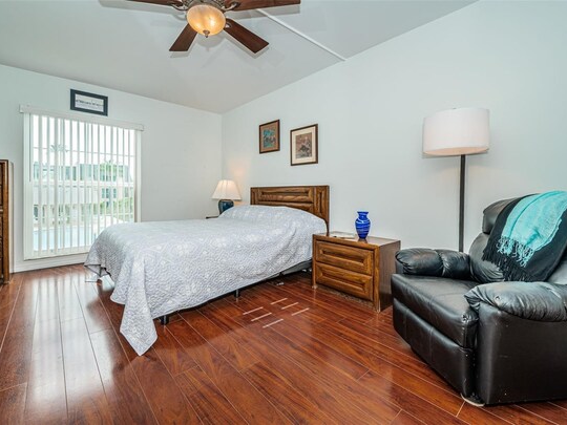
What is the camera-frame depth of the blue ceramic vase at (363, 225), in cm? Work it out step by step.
Opposite edges: (362, 210), (362, 239)
Physical size across the view ≈ 28.3 cm
Size in pixels = 239 - 210 = 29 px
Focal length ≈ 270 px
Distance = focal length · physical size / size in pixels = 270 · 28.3 / 29 = 263.5 cm
